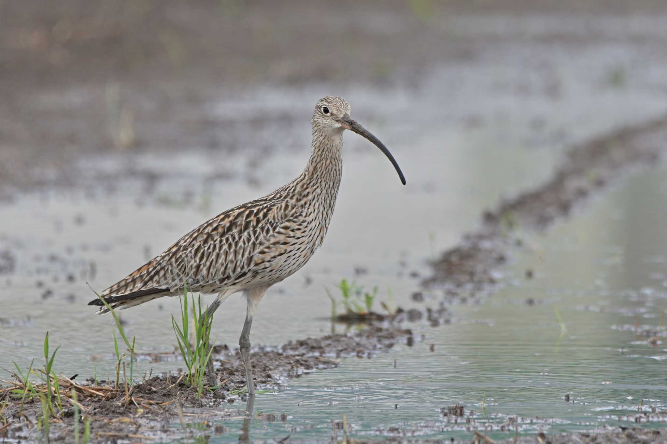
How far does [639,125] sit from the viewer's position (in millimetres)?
33844

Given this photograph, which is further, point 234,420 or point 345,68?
point 345,68

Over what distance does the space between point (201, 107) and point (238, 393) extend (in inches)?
972

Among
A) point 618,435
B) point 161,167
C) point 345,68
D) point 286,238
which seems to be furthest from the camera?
point 345,68

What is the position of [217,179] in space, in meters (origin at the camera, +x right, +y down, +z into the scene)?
(-1.45, -0.53, 26.89)

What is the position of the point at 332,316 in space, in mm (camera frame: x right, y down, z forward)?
(-9, 726, 16625)

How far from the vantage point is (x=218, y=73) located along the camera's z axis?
139ft

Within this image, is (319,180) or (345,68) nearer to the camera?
(319,180)

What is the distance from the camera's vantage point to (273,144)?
3169 centimetres

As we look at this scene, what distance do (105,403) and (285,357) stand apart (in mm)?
2651

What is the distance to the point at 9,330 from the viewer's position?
15.6 m

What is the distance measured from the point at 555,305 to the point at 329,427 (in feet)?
19.2

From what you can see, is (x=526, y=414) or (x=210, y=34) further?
(x=210, y=34)

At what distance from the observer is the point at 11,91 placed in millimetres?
36844

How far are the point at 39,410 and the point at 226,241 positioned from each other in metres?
1.95

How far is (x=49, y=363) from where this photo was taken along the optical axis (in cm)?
1082

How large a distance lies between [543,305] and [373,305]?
1.40 metres

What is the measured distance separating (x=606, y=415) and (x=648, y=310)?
4.95 metres

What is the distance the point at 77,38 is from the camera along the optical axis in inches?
1638

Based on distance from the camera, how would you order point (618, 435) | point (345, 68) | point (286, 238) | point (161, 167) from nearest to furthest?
point (618, 435), point (286, 238), point (161, 167), point (345, 68)

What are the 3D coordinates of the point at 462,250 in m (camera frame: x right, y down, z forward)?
(1.19, 0.26, 20.06)

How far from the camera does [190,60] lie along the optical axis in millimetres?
42937

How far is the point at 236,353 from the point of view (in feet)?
47.9
